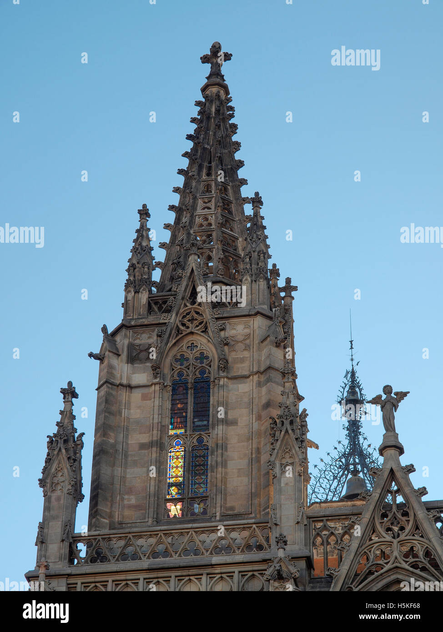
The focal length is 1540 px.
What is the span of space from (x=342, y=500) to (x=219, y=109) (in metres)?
13.2

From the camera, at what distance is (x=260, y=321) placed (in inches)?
1620

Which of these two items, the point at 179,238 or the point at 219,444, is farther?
the point at 179,238

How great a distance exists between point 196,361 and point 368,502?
27.0ft

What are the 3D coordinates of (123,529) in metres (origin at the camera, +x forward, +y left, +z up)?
(36.53, 2.34, -5.09)

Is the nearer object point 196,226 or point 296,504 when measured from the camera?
point 296,504

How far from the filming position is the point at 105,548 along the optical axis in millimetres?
36062

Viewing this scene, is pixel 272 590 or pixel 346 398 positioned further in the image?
pixel 346 398

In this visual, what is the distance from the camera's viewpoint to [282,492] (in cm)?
3488

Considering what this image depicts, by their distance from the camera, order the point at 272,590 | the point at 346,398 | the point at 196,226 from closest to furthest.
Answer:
1. the point at 272,590
2. the point at 196,226
3. the point at 346,398

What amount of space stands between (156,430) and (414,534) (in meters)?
8.43

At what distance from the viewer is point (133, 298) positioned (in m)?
42.6

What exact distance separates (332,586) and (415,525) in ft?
7.78

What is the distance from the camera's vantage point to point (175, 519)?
37.7 metres

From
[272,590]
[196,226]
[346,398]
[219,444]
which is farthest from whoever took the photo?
[346,398]

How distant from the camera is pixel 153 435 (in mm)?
39156

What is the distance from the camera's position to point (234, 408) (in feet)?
129

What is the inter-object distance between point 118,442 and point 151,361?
9.03ft

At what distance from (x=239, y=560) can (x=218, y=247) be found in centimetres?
1234

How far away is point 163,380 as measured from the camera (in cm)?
4031

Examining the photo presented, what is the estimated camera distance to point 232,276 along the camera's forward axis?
44.1 m

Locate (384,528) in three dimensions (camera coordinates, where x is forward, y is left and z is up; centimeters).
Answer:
(3375, -357, -466)

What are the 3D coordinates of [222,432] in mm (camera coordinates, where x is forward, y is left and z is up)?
(38750, -29, -2933)
